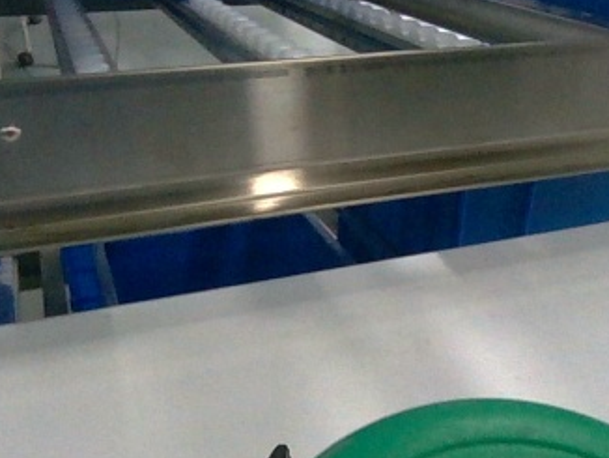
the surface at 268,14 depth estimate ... 954 millimetres
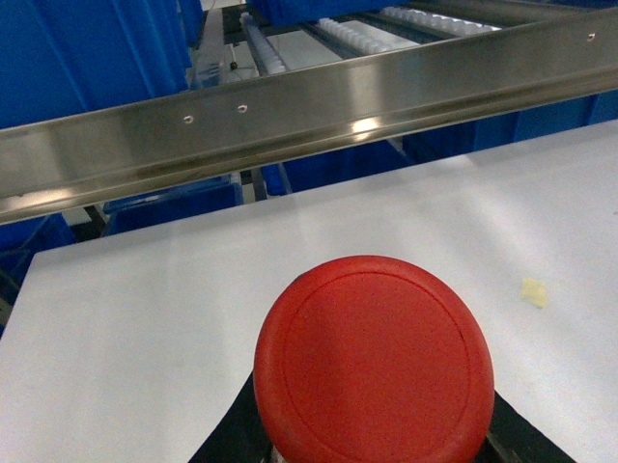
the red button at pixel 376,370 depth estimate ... 63 millimetres
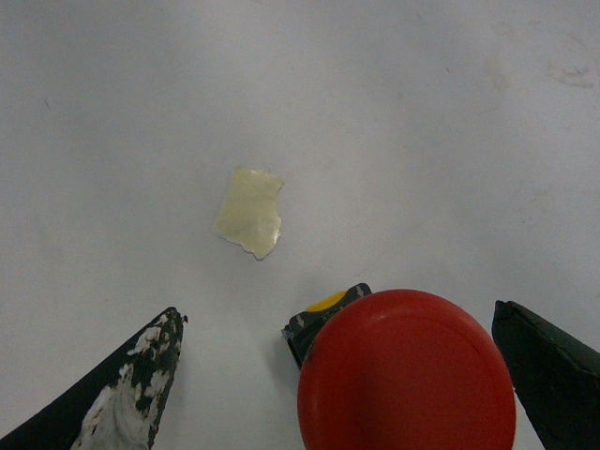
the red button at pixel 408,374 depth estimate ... 65 millimetres
